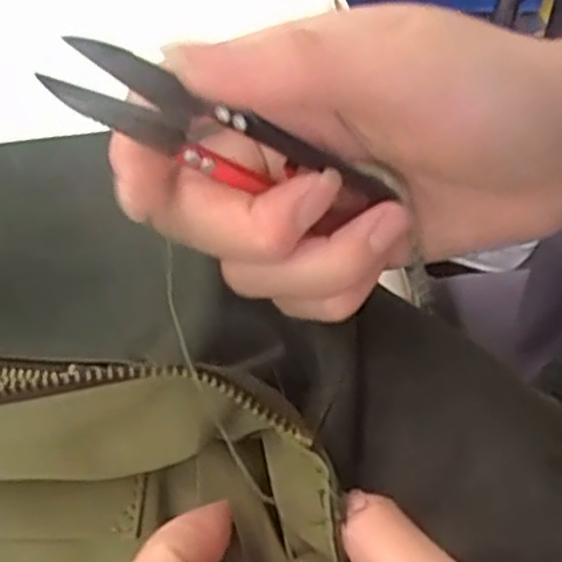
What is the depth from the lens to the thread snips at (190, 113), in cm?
20.0
